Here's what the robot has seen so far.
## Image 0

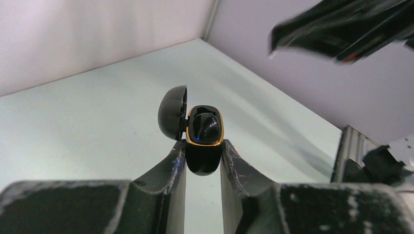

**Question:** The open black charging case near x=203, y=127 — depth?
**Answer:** 12.1 cm.

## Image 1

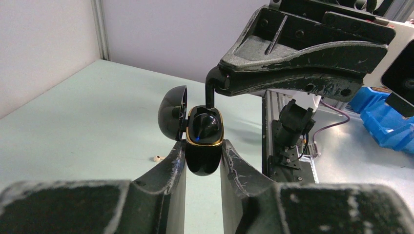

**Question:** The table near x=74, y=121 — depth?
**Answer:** 58.7 cm.

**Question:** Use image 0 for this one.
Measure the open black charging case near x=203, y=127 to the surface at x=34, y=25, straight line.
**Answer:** 51.1 cm.

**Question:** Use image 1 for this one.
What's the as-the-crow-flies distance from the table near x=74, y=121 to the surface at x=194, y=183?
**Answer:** 63.3 cm.

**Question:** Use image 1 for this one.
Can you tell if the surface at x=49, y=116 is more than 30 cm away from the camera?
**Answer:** Yes.

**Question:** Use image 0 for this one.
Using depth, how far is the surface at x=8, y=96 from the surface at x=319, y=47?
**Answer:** 60.8 cm.

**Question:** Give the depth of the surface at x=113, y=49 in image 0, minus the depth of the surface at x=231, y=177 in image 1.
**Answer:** 53.6 cm.

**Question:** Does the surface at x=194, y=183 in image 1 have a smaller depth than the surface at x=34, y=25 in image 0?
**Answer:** Yes.

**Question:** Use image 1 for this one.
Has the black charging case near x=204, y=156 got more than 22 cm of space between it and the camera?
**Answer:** No.

